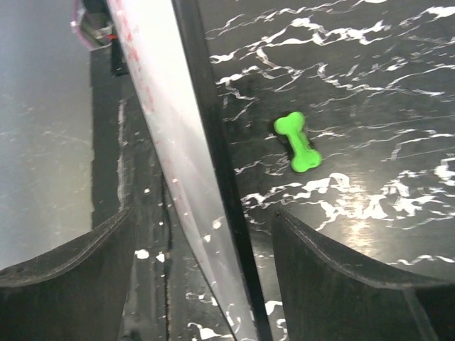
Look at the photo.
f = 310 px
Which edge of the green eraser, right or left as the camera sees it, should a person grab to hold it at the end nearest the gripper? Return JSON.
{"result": "left"}

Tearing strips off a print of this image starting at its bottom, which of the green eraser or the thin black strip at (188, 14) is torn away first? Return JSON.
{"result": "the green eraser"}

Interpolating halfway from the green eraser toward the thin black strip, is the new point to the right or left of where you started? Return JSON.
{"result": "left"}

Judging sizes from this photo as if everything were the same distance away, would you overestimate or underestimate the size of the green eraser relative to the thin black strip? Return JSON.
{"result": "underestimate"}

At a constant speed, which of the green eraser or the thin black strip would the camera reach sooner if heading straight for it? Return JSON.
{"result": "the thin black strip"}

